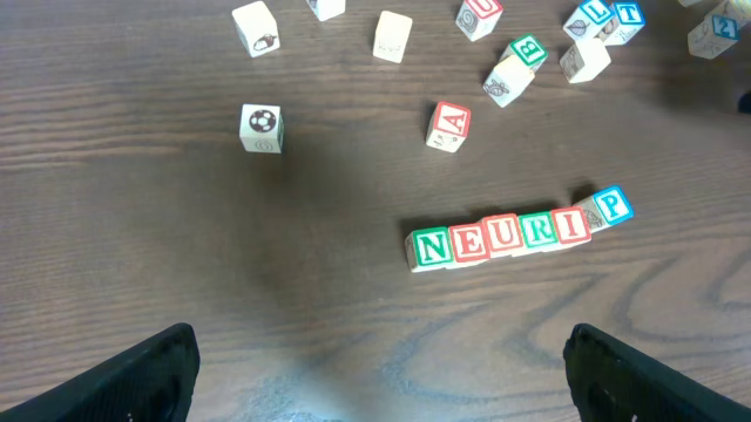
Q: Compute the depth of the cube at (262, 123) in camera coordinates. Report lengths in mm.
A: It's roughly 308 millimetres from the lens.
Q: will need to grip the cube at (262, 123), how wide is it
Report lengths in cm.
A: It's about 3.3 centimetres across.
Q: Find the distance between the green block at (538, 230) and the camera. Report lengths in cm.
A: It's about 31.1 centimetres away.
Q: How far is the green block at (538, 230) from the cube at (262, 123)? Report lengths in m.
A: Roughly 0.240 metres in a straight line.
